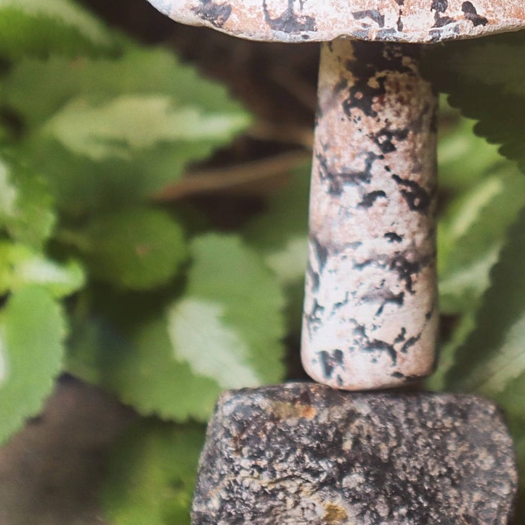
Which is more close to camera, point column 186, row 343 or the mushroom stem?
the mushroom stem
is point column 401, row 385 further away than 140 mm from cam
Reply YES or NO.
YES
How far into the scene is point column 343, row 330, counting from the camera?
about 273 mm
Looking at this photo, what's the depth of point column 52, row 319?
about 291 mm
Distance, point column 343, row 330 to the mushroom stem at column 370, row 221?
about 20 mm
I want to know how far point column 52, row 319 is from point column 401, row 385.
about 69 mm
